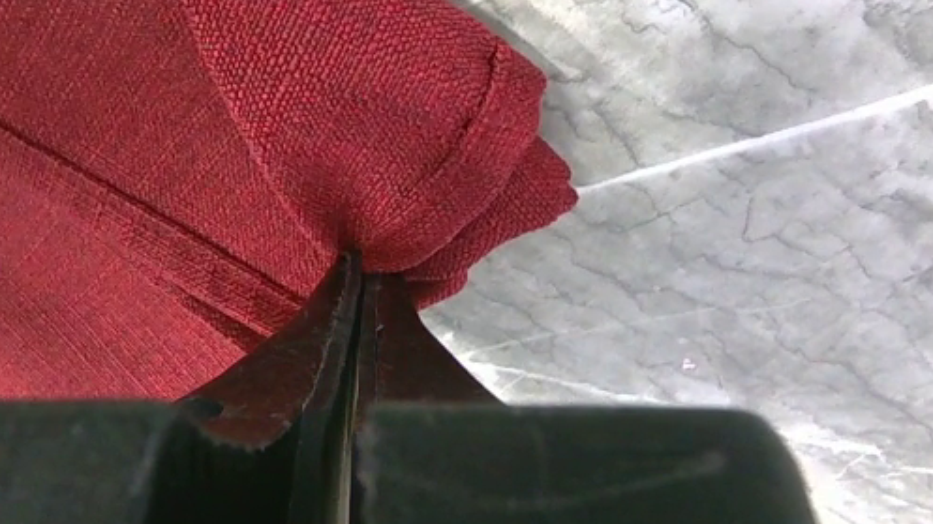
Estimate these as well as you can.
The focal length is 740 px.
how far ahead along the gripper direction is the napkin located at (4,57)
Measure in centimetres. 2.4 centimetres.
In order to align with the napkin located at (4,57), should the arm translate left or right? I'm going with left.
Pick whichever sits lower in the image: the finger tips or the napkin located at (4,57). The finger tips are lower in the image.
